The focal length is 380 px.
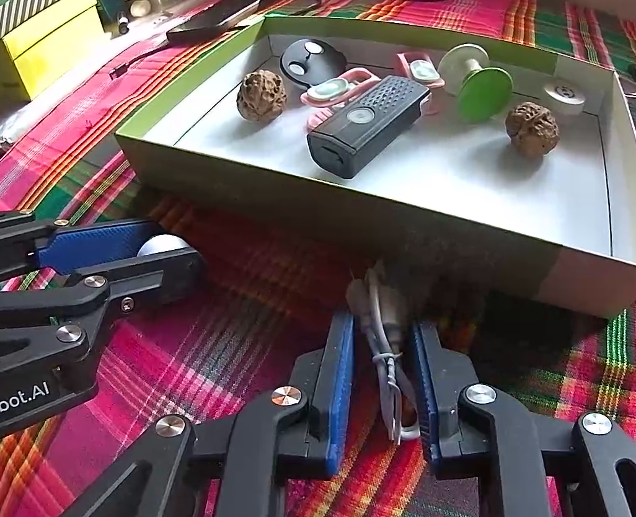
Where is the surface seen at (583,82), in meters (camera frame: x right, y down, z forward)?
(0.153, -0.102, 0.166)

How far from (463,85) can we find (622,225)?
103 millimetres

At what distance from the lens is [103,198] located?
0.659ft

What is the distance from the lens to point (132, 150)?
0.17m

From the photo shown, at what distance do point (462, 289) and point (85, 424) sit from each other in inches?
6.35

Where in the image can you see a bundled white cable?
[384, 344]

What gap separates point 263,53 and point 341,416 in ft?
0.84

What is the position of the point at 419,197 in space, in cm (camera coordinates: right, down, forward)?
(4.5, -2.7, 16.3)

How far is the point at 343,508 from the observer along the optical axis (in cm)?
10.0

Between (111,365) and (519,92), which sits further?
(519,92)

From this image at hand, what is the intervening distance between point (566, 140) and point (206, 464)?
0.706 ft

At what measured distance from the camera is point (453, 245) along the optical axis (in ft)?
0.39

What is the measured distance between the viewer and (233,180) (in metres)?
0.15

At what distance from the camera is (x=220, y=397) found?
0.416ft

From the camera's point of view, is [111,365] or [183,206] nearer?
[111,365]

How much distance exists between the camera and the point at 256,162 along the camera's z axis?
0.19 metres

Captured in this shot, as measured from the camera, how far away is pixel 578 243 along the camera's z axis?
135 millimetres

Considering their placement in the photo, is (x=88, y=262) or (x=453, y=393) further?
(x=88, y=262)
